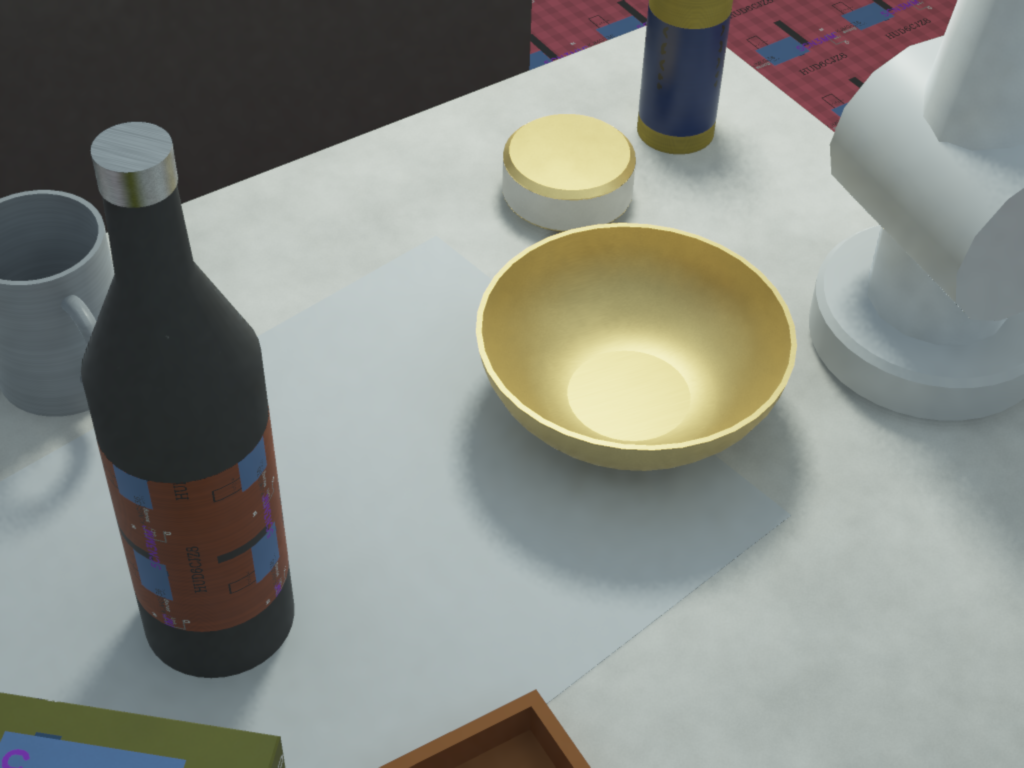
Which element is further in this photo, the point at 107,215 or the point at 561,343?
the point at 561,343

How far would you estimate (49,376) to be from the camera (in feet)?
2.938

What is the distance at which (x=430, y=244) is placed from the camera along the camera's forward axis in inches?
40.37

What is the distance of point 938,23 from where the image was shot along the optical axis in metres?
2.406

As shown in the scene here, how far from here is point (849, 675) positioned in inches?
32.01

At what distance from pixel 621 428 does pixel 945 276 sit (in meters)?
0.195

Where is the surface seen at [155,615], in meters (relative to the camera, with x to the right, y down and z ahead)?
(-0.170, 0.110, 0.777)

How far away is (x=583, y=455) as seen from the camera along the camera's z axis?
33.66 inches

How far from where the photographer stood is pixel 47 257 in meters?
0.929

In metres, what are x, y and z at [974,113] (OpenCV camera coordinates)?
(0.234, -0.137, 0.824)

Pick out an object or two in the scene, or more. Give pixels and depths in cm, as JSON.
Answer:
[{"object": "mug", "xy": [52, 305], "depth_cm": 86.0}, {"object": "bowl", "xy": [635, 344], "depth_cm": 96.2}]

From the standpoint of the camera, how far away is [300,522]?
871mm

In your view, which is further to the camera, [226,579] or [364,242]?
[364,242]

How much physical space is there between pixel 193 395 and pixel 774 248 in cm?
47.8

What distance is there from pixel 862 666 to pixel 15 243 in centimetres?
51.3

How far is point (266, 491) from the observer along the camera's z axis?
0.736 metres

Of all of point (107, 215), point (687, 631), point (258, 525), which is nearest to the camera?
point (107, 215)
